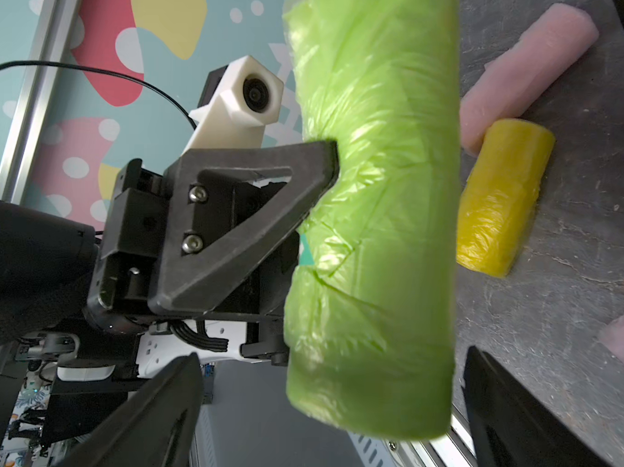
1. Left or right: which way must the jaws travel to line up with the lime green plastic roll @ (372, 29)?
Right.
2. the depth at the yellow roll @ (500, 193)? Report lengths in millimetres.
Approx. 273 millimeters.
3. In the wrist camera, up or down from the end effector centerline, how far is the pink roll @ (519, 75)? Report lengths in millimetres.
61 millimeters up.
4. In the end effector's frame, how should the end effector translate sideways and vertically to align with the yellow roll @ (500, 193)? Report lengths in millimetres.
152 millimeters to the right; 26 millimeters down.
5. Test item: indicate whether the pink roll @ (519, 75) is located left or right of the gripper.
Right.
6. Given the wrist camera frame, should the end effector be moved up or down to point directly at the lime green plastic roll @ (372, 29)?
Up.
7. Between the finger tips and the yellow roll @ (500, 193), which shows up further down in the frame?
The finger tips.
